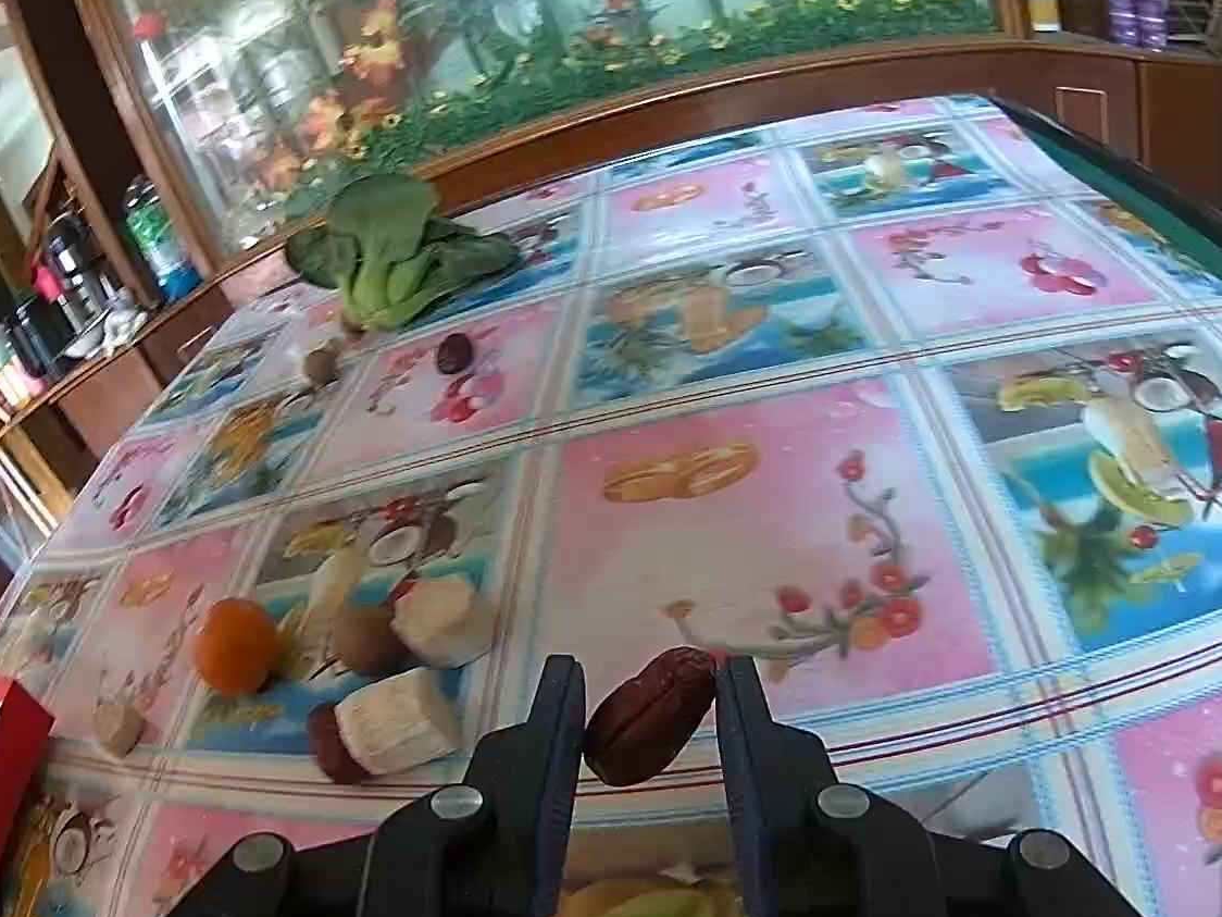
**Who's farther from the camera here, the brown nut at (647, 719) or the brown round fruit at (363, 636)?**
the brown round fruit

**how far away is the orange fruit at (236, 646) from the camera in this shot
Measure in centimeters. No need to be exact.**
18 centimeters

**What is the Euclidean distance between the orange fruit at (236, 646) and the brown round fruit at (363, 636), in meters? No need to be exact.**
0.05 meters

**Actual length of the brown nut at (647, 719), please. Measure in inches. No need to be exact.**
1 inch

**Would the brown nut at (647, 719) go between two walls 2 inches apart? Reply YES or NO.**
YES

